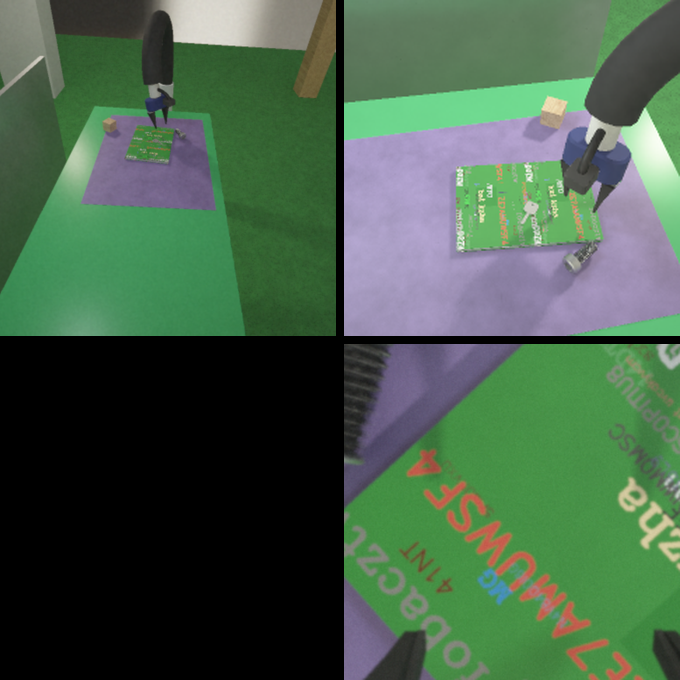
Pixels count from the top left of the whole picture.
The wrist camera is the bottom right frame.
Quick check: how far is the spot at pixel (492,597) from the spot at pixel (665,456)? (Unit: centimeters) 6.1 centimeters
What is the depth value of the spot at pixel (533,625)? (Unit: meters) 0.144 meters
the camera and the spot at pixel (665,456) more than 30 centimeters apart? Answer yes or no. No
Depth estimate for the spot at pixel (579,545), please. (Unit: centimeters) 14.2 centimeters
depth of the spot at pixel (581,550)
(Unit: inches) 5.6 inches
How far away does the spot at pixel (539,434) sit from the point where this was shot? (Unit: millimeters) 140 millimeters
